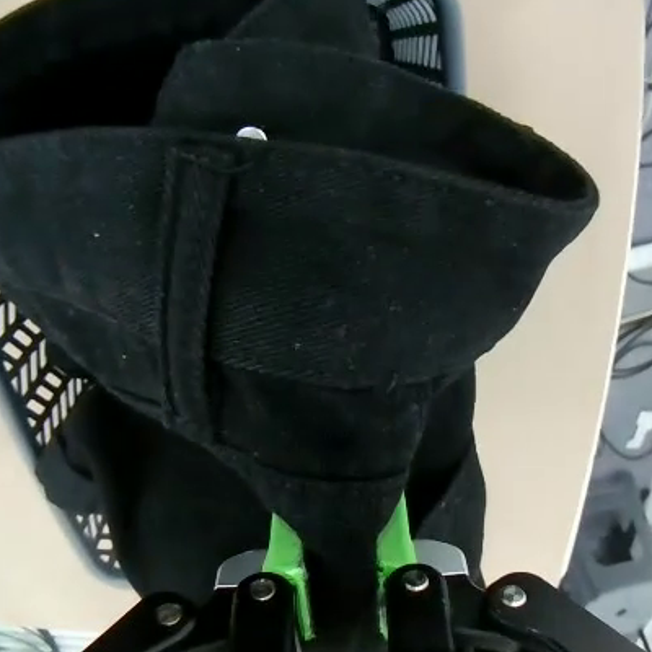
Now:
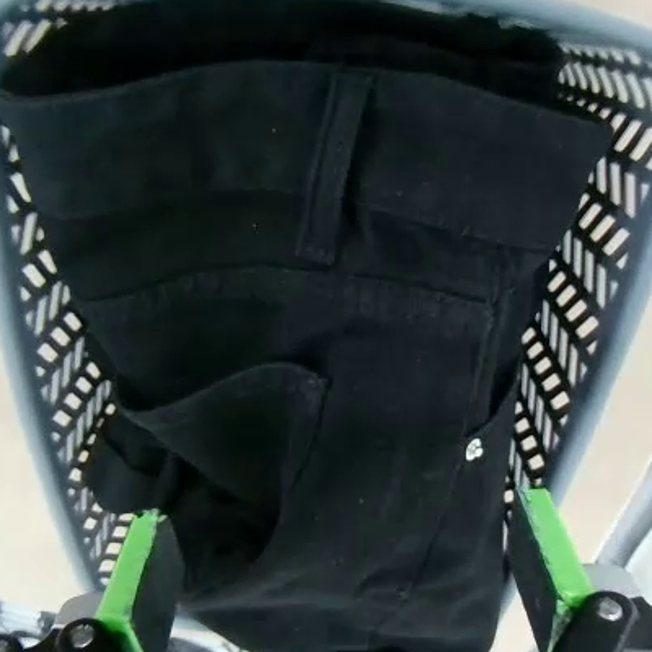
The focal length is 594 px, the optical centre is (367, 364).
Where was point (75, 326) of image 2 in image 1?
[35, 330]
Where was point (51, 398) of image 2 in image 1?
[22, 389]
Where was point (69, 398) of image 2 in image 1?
[40, 390]
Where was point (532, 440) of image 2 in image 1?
hidden
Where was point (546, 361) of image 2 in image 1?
hidden
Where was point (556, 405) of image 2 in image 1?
hidden
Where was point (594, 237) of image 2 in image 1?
hidden
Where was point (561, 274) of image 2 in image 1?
hidden
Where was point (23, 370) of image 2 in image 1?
out of view
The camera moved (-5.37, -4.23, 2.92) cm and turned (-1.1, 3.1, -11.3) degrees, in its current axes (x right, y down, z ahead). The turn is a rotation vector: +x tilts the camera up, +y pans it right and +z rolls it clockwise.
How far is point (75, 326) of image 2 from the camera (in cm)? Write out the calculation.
Match in image 1: (35, 330)
Lens distortion: too large to triangulate
Estimated depth ≈ 23.1 cm
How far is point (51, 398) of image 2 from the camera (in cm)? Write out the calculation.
Match in image 1: (22, 389)
Lens distortion: too large to triangulate
Estimated depth ≈ 22.2 cm
